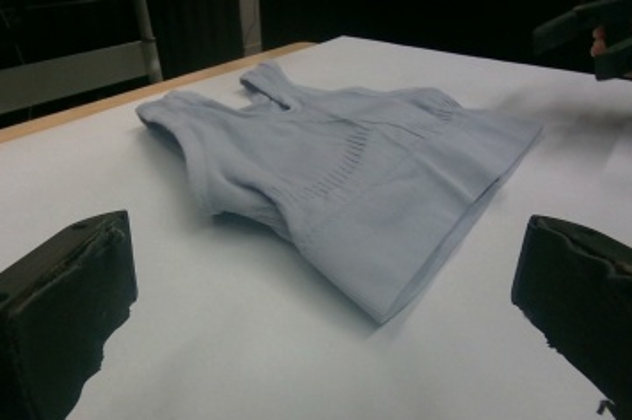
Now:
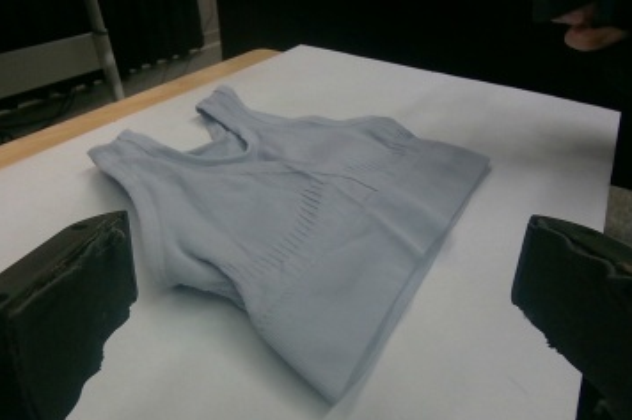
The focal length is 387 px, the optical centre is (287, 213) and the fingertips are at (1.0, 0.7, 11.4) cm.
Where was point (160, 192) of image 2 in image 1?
[205, 132]
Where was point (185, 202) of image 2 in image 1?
[229, 142]
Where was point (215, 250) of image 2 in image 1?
[259, 176]
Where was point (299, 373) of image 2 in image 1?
[343, 289]
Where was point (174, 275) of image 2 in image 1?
[217, 199]
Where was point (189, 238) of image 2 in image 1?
[233, 166]
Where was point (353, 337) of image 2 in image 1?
[400, 263]
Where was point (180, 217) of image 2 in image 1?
[224, 151]
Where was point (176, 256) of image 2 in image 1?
[220, 182]
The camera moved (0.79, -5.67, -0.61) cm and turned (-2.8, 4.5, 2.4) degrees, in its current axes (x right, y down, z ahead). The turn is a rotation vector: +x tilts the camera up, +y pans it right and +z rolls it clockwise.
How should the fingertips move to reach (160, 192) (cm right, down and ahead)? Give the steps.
In image 1: (205, 132)
Lens distortion: small
Without the rotation = (205, 132) rotated by (2.8, -4.5, -2.4) degrees = (168, 114)
Parallax in y = 114 - 192 = -78 px
Pixels from centre = 114 - 213 = -99 px
Depth = (focal length · move down - pixels from centre · move ahead) / parallax = (387 · (-5.67) - (-99) · (-0.61)) / (-78) = (-2194.29 - 60.39) / (-78) = -2254.68 / (-78) = 28.9 cm
Right of the camera = (x - centre x) · depth / focal length = (160 - 287) · 28.9 / 387 = -9.5 cm
Down from the camera = (y - centre y) · depth / focal length = (192 - 213) · 28.9 / 387 = -1.6 cm
Offset = (right, down, depth) - fingertips = (-9.5, -1.6, 28.9) - (1.0, 0.7, 11.4) = (-10.5, -2.3, 17.5) cm
Would the fingertips close on that exact spot? no
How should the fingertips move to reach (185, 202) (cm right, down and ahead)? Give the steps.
In image 1: (229, 142)
Lens distortion: small
Without the rotation = (229, 142) rotated by (2.8, -4.5, -2.4) degrees = (193, 124)
Parallax in y = 124 - 202 = -78 px
Pixels from centre = 124 - 213 = -89 px
Depth = (focal length · move down - pixels from centre · move ahead) / parallax = (387 · (-5.67) - (-89) · (-0.61)) / (-78) = (-2194.29 - 54.29) / (-78) = -2248.58 / (-78) = 28.8 cm
Right of the camera = (x - centre x) · depth / focal length = (185 - 287) · 28.8 / 387 = -7.6 cm
Down from the camera = (y - centre y) · depth / focal length = (202 - 213) · 28.8 / 387 = -0.8 cm
Offset = (right, down, depth) - fingertips = (-7.6, -0.8, 28.8) - (1.0, 0.7, 11.4) = (-8.6, -1.5, 17.4) cm
Would the fingertips close on that exact spot? no
